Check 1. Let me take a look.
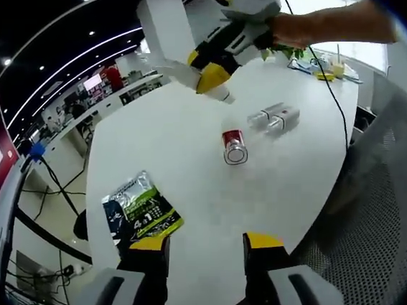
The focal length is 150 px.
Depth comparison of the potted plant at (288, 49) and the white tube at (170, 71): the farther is the potted plant.
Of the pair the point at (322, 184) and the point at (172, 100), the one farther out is the point at (172, 100).
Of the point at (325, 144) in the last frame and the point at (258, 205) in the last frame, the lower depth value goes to the point at (258, 205) in the last frame.
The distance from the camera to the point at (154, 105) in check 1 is 0.685 m.
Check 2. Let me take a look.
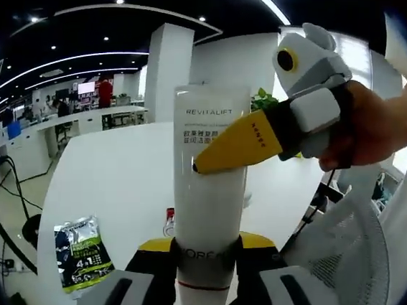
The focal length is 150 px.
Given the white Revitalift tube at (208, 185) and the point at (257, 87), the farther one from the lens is the point at (257, 87).
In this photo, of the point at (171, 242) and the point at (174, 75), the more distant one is the point at (174, 75).
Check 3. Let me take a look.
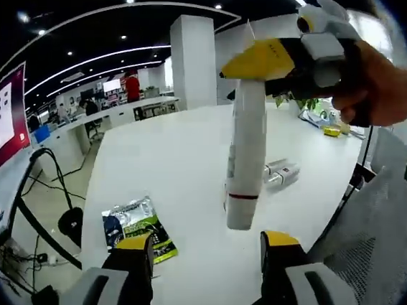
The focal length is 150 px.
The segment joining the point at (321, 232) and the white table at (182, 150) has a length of 0.471 m.
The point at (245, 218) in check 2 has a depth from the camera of 0.314 m.
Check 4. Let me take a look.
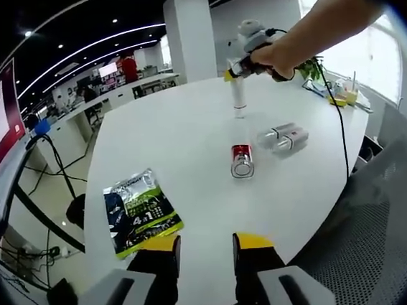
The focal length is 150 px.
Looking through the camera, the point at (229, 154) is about 0.318 m away.
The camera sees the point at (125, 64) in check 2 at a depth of 4.857 m.
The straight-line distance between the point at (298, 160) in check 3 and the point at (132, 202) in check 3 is 0.491 m.
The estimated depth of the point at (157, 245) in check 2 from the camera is 0.081 m.
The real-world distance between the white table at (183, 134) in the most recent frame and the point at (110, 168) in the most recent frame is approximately 0.216 m.
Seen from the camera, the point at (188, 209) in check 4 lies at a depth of 0.219 m.
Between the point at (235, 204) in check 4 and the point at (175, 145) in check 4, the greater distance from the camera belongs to the point at (175, 145) in check 4.
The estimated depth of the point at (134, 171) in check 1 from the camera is 0.310 m.
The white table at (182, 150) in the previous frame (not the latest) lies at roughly 0.526 m from the camera.
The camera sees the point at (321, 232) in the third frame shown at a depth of 0.187 m.
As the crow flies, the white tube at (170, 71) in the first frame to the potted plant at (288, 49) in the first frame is 1.098 m.
